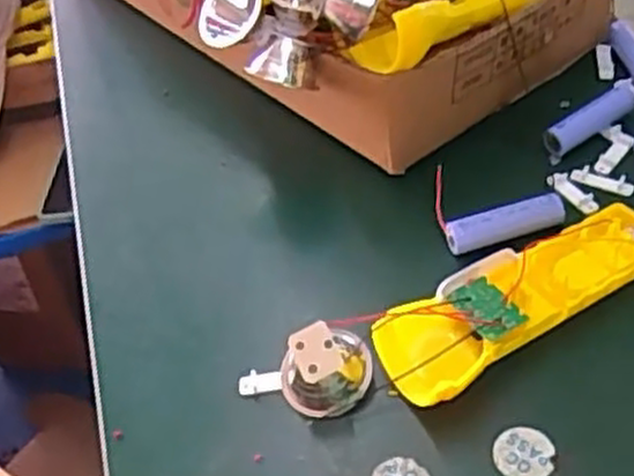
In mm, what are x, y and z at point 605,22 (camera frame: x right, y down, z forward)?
(199, -148, 574)

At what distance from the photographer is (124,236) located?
0.526 metres

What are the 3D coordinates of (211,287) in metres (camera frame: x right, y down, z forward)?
(-0.058, 0.027, 0.495)

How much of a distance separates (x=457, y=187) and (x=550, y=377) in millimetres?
169

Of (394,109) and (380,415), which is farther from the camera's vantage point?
(394,109)

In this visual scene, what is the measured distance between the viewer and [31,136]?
2.897 feet

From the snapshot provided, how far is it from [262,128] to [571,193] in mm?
210

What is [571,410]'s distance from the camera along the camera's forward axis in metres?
0.391

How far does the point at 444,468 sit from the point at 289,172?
0.767 ft

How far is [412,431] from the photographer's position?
0.401m

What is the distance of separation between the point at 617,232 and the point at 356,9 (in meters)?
0.186

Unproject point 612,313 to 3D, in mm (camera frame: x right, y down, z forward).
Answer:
(149, 38, 424)

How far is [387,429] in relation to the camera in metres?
0.409

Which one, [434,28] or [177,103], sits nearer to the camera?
[434,28]

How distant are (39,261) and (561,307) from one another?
0.963 meters

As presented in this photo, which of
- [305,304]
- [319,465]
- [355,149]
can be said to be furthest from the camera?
[355,149]

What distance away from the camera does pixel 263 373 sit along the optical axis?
429 mm

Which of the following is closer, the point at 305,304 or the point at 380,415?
the point at 380,415

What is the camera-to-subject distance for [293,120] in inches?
22.80

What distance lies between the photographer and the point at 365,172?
0.534 m

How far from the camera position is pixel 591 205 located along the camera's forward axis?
19.02 inches

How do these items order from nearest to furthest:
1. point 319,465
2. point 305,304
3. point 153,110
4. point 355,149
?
1. point 319,465
2. point 305,304
3. point 355,149
4. point 153,110

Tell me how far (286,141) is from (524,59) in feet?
0.533
